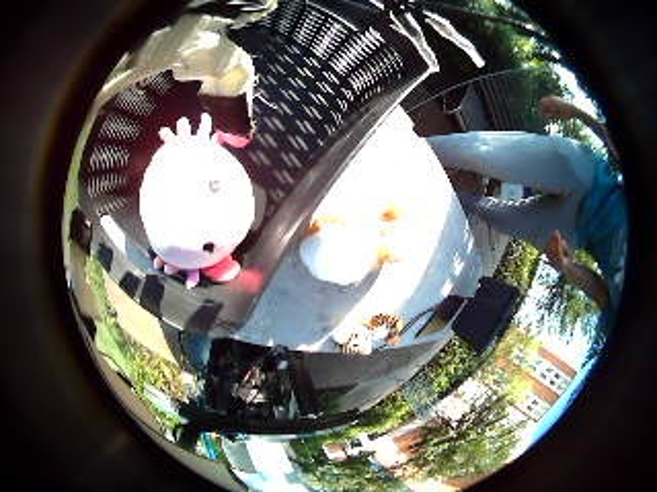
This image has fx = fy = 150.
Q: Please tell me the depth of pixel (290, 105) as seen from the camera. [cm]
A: About 17.5 cm.
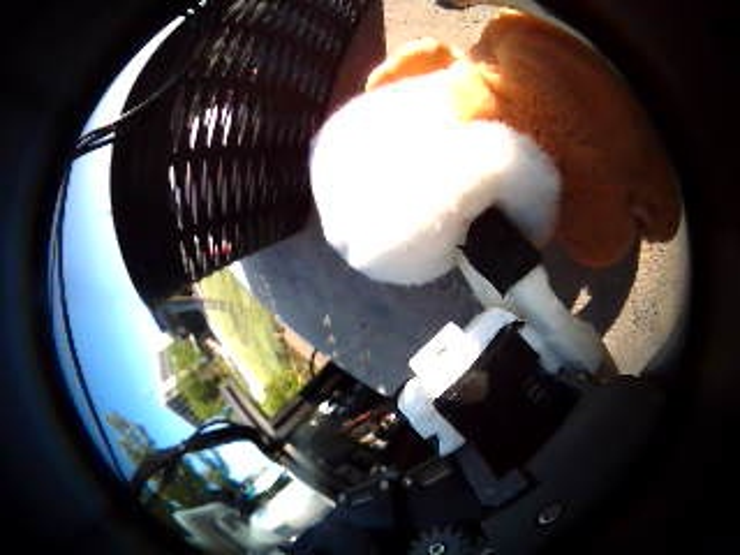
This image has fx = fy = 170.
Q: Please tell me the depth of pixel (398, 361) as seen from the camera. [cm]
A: About 17.8 cm.
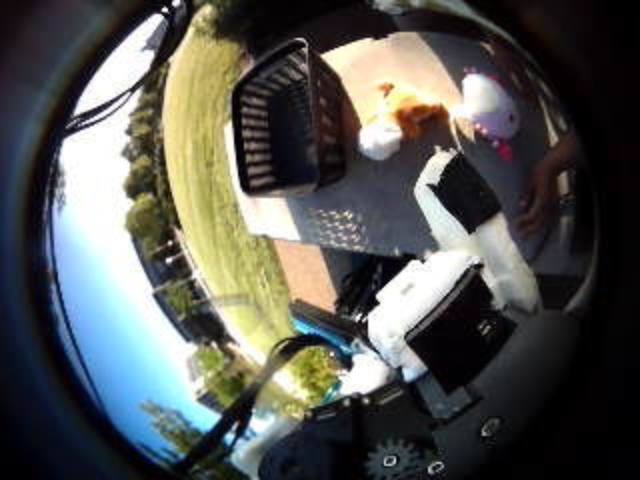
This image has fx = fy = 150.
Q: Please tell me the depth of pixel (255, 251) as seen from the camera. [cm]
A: About 205.3 cm.
